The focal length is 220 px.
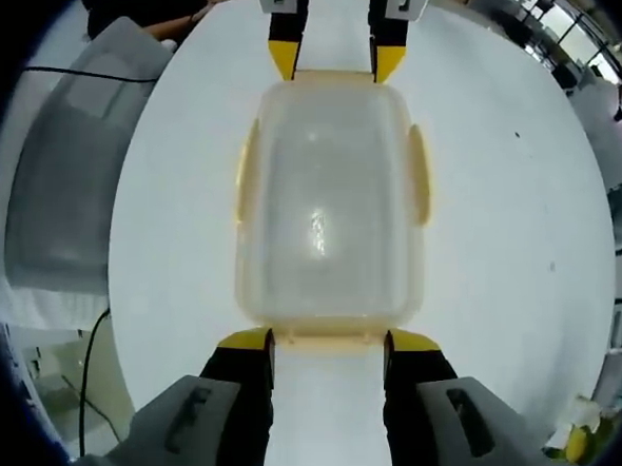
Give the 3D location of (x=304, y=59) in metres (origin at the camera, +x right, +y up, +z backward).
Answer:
(-0.013, 0.231, -0.232)

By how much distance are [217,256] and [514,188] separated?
0.355 m

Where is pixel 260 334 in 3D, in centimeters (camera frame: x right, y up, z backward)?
(-2.4, -4.9, -9.7)

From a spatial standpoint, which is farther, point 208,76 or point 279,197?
point 208,76

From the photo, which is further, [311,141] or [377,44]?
[311,141]

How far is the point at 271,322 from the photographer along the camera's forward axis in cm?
17.7

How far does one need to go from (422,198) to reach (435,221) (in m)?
0.026

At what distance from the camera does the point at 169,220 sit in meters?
0.199

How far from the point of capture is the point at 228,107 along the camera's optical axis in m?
0.221

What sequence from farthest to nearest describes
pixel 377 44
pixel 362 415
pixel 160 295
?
pixel 160 295
pixel 362 415
pixel 377 44

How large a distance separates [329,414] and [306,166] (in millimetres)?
237

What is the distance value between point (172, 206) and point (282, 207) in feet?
0.403

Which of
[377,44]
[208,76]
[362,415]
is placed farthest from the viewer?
[208,76]

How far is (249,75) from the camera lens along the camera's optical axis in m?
0.231

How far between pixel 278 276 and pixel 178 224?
4.67 inches

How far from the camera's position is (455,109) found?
214 mm

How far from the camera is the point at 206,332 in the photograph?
7.05 inches

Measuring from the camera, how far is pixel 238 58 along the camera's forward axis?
24.0 centimetres

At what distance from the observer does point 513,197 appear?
19.1 centimetres

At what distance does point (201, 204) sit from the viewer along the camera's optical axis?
20.1 cm

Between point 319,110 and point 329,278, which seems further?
point 319,110

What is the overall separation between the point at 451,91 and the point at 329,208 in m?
0.258

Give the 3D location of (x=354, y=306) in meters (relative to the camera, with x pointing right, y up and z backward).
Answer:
(0.035, -0.060, -0.174)
